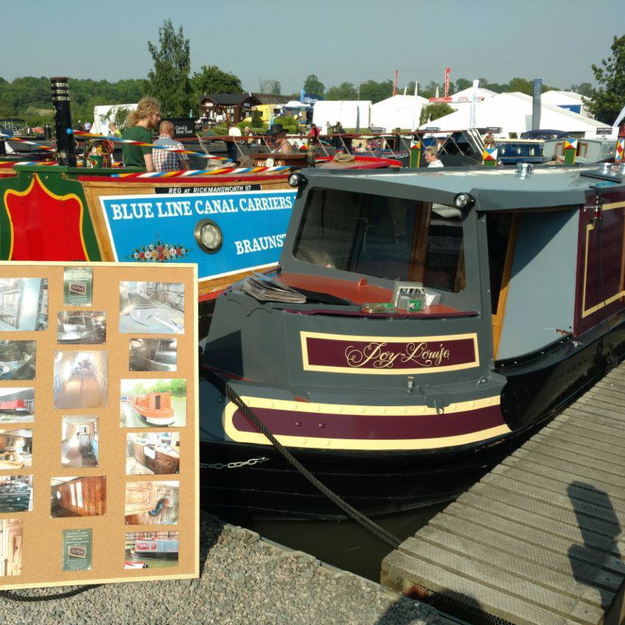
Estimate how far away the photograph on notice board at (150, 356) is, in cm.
347.3
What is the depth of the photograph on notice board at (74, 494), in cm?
345.3
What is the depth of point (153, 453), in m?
3.518
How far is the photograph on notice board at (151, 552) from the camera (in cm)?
357.4
